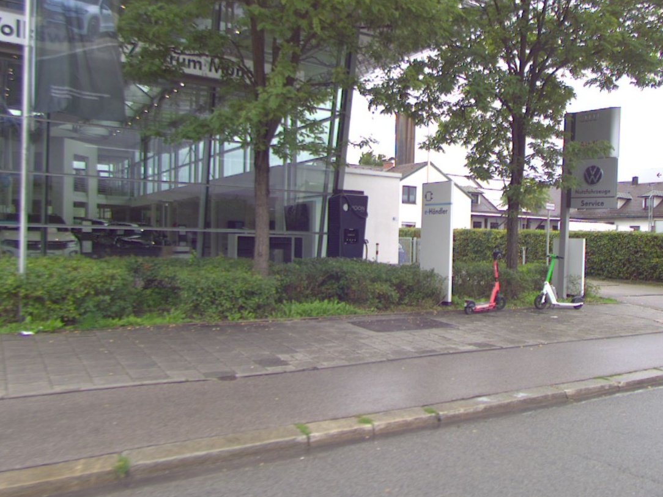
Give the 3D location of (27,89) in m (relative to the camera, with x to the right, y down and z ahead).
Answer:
(-4.14, -2.09, 8.74)

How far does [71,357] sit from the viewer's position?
23.0ft

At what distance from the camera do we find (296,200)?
19984 mm

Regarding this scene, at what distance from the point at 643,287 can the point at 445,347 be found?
44.2 ft

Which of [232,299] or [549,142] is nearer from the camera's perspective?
[232,299]

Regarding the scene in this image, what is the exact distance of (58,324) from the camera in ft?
28.2

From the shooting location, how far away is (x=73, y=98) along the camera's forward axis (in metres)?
9.17

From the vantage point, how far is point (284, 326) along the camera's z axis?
9527 mm

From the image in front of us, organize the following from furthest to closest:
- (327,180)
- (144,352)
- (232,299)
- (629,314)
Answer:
(327,180), (629,314), (232,299), (144,352)

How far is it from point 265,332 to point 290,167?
11545 millimetres

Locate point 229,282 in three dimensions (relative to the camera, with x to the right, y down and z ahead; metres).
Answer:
(-1.60, 0.52, 9.83)

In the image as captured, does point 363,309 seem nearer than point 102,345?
No

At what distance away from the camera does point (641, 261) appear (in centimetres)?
2079

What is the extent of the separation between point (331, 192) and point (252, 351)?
974cm

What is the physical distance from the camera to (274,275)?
1179cm

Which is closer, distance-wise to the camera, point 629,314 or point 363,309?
point 363,309

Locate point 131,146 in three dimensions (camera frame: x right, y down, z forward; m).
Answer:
(-13.02, -6.44, 41.23)

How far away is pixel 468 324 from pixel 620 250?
46.5ft

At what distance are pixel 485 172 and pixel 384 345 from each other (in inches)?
266

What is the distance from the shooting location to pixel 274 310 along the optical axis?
10.9 meters

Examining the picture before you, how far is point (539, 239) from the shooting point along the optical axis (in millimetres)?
25033

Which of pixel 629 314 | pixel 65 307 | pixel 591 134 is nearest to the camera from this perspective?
pixel 65 307

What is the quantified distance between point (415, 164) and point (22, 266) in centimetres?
4148
